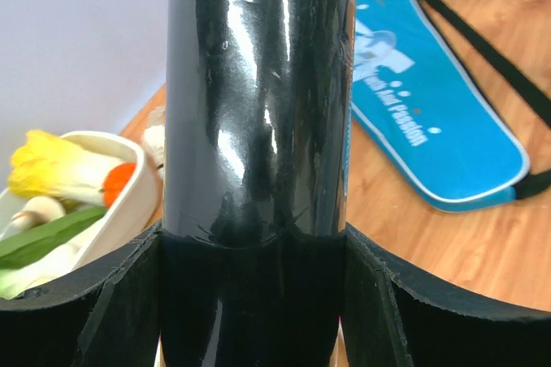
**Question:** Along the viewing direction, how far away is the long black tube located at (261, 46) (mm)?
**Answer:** about 94 mm

